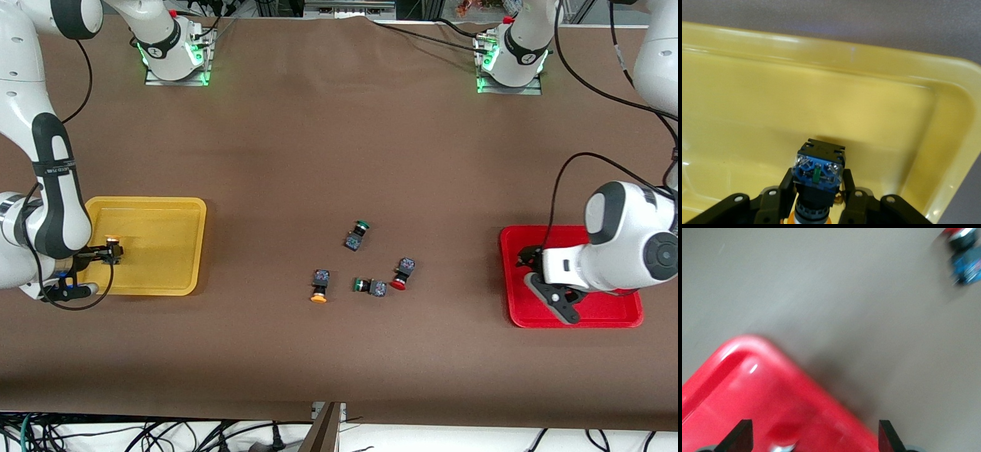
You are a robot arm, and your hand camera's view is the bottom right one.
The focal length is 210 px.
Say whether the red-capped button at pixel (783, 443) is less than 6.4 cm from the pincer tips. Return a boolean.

False

